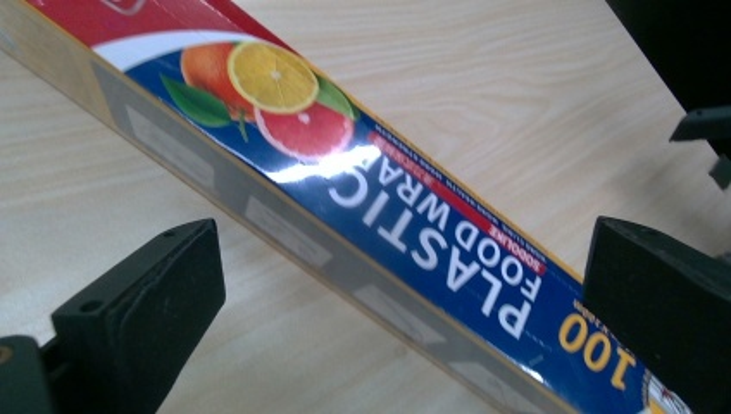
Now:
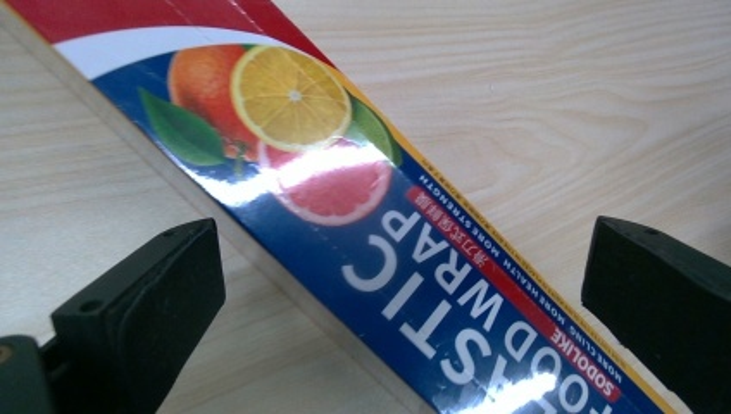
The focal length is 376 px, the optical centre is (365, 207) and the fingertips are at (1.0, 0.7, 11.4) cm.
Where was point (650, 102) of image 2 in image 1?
[548, 84]
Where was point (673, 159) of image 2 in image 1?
[573, 125]
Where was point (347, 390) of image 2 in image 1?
[342, 327]
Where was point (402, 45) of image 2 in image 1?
[345, 54]
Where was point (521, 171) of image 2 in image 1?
[456, 142]
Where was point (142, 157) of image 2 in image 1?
[143, 152]
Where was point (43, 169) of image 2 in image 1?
[62, 167]
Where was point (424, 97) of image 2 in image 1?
[369, 92]
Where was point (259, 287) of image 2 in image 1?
[253, 249]
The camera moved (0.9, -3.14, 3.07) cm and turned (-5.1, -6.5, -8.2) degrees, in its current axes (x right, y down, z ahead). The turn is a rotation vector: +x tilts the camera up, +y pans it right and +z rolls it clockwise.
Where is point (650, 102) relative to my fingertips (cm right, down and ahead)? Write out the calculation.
In image 1: (548, 84)
Lens distortion: small
With the camera's turn undone = (548, 84) rotated by (5.1, 6.5, 8.2) degrees = (632, 70)
Parallax in y = 70 - 102 = -32 px
Pixels from centre = 70 - 207 = -137 px
Depth = (focal length * move down - pixels from centre * move ahead) / parallax = (376 * (-3.14) - (-137) * 3.07) / (-32) = (-1180.64 - (-420.59)) / (-32) = -760.05 / (-32) = 23.8 cm
Right of the camera: about 18.3 cm
Down from the camera: about -6.7 cm
Offset = (right, down, depth) - fingertips = (18.3, -6.7, 23.8) - (1.0, 0.7, 11.4) = (17.3, -7.4, 12.4) cm
Between the fingers? no
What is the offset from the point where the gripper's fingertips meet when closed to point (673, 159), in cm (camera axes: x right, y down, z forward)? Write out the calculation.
In image 1: (573, 125)
Lens distortion: small
With the camera's turn undone = (573, 125) rotated by (5.1, 6.5, 8.2) degrees = (651, 119)
Parallax in y = 119 - 159 = -40 px
Pixels from centre = 119 - 207 = -88 px
Depth = (focal length * move down - pixels from centre * move ahead) / parallax = (376 * (-3.14) - (-88) * 3.07) / (-40) = (-1180.64 - (-270.16)) / (-40) = -910.48 / (-40) = 22.8 cm
Right of the camera: about 18.9 cm
Down from the camera: about -2.9 cm
Offset = (right, down, depth) - fingertips = (18.9, -2.9, 22.8) - (1.0, 0.7, 11.4) = (17.9, -3.6, 11.4) cm
Between the fingers? no
